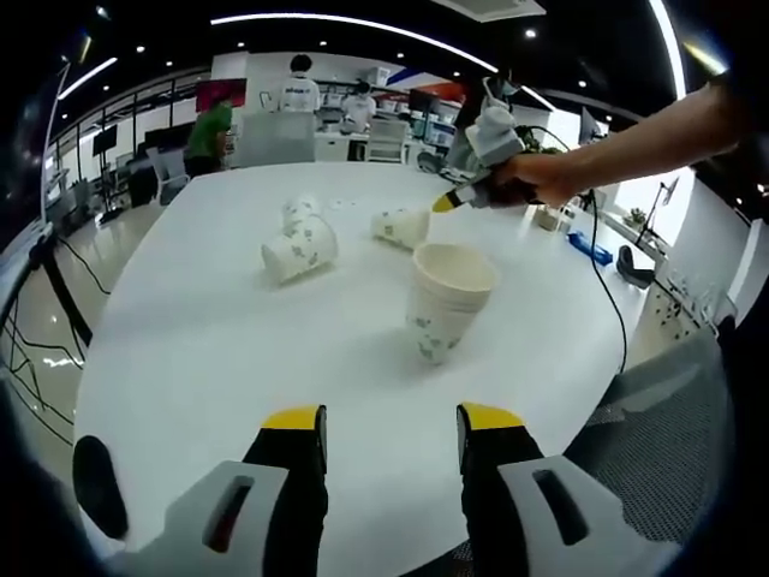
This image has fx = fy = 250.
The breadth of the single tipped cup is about 6.5 cm.
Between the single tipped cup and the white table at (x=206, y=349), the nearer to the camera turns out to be the white table.
